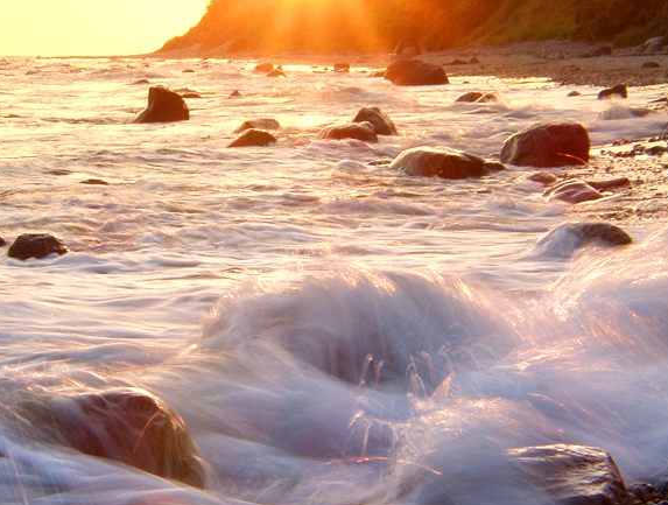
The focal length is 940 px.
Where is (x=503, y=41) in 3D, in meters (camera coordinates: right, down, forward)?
(8.19, -10.23, 46.13)

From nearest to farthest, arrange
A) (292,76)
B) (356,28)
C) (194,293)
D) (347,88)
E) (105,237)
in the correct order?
(194,293)
(105,237)
(347,88)
(292,76)
(356,28)

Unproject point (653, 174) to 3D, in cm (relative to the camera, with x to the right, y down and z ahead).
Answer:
(299, -73, 894)

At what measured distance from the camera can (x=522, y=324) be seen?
4.49 meters

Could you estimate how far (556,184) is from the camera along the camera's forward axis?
29.5ft

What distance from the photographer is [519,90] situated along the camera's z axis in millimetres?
22331

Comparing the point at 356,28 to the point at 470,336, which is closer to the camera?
the point at 470,336

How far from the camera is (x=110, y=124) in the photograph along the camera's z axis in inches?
653

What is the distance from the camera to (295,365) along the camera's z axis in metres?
4.02

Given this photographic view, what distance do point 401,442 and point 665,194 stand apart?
5.10 m

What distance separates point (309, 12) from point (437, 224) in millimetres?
66036

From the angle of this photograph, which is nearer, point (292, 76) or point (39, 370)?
point (39, 370)

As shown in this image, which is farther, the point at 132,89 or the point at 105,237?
the point at 132,89

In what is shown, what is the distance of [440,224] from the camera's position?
24.5ft

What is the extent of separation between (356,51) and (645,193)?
54860mm

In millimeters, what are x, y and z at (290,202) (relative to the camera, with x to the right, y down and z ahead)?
(-394, -455, 8533)

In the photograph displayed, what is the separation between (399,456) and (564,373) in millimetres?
976

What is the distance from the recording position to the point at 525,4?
48113 mm

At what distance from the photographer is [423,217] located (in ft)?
25.4

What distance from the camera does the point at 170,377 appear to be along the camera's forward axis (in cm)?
396

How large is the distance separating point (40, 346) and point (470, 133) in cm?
1076

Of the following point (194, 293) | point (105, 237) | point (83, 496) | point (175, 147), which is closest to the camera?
point (83, 496)

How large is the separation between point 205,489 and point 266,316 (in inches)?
53.9
